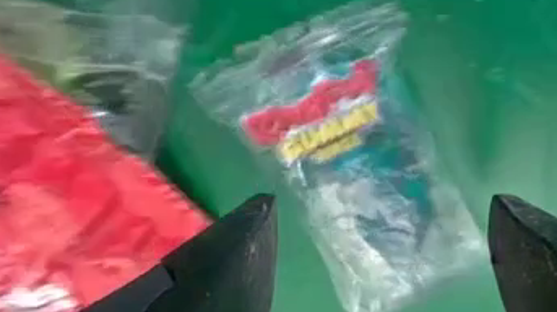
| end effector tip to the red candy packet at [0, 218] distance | 8cm |
